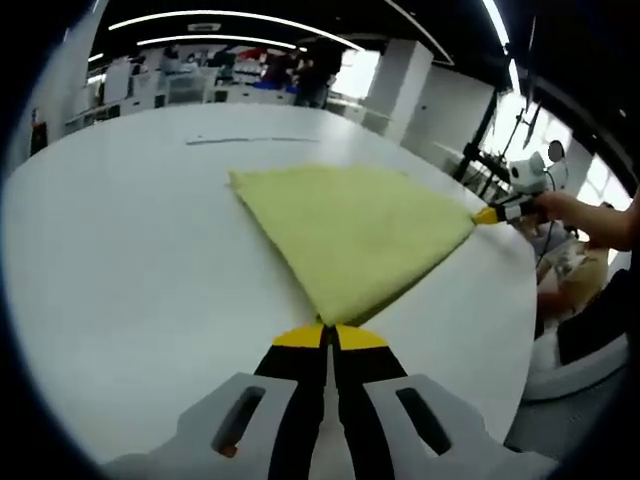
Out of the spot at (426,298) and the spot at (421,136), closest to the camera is the spot at (426,298).
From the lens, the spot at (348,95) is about 4701 millimeters away.
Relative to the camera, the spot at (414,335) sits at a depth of 137 millimeters.
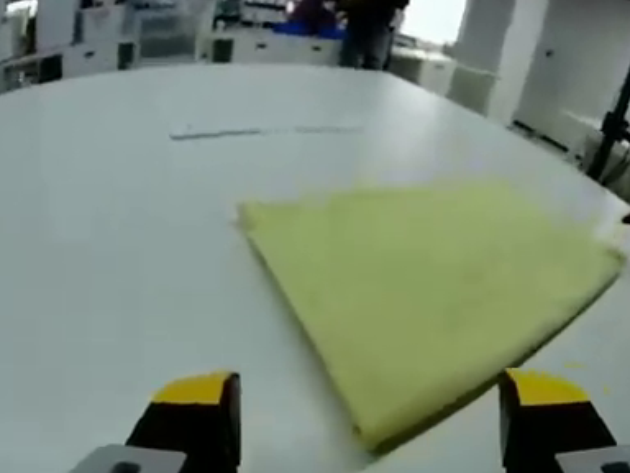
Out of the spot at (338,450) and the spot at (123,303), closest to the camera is the spot at (338,450).
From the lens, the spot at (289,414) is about 156 millimeters away.
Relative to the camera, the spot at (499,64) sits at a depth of 3494 millimeters.
